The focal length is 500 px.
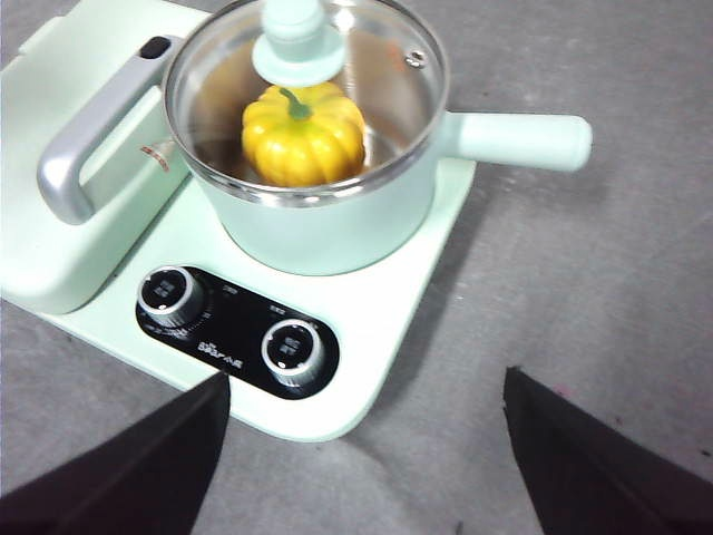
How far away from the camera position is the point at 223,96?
31.8 cm

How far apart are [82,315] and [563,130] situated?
309 millimetres

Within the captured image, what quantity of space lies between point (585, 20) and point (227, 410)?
0.541m

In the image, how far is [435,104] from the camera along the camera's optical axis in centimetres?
27.1

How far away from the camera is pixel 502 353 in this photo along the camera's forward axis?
350 mm

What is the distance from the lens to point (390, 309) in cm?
30.9

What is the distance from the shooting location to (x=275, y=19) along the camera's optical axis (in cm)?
23.6

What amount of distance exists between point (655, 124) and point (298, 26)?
351mm

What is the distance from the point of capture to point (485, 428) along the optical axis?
32.7cm

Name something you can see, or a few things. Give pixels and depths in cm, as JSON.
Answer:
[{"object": "pumpkin", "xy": [304, 134], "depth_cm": 31.3}]

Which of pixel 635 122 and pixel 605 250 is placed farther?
pixel 635 122

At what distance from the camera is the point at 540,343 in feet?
1.155

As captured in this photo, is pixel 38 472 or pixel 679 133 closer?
pixel 38 472

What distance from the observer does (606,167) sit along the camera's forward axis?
0.421m

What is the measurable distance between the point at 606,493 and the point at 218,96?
0.304 m

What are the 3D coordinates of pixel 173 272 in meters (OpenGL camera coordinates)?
(-0.115, -0.004, -0.303)

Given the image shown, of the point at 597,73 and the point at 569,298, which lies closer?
the point at 569,298

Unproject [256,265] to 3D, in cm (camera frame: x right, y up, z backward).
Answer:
(-7.1, 0.0, -32.7)
